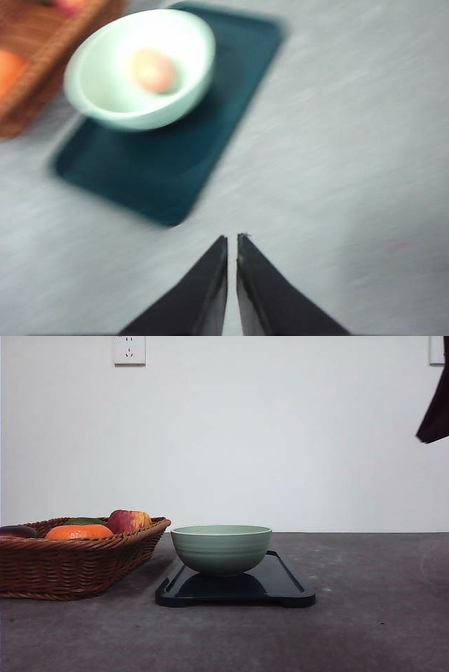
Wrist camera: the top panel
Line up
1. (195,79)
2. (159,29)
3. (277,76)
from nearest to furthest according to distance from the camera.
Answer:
1. (195,79)
2. (159,29)
3. (277,76)

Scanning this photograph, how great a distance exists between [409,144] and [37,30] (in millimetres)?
468

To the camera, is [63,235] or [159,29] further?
[159,29]

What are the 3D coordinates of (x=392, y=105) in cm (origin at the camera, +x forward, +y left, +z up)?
(32.0, -16.4, 6.1)

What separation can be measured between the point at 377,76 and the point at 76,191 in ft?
1.06

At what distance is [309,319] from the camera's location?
0.07 metres

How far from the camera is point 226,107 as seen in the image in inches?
13.57

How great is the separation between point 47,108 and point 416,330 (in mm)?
417

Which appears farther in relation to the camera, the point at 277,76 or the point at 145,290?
the point at 277,76

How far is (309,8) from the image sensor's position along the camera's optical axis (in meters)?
0.40

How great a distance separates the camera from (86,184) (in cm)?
32.4

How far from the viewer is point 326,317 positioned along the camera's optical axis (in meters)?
0.07

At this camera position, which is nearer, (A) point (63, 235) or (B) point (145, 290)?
(B) point (145, 290)

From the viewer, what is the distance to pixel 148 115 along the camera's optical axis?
0.903 ft

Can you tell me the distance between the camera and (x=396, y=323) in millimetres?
239

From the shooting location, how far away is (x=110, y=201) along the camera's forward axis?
311 mm

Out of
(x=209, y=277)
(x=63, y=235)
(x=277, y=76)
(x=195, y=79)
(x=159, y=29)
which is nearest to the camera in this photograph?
(x=209, y=277)

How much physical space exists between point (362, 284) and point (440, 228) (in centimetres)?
7.9

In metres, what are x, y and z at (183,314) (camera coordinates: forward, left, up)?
(0.074, 0.009, -0.032)

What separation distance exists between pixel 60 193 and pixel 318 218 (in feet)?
0.81

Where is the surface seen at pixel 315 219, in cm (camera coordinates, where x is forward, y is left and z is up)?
(28.2, -7.8, -4.4)

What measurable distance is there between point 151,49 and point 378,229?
0.910ft

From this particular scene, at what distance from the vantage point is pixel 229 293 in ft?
0.87
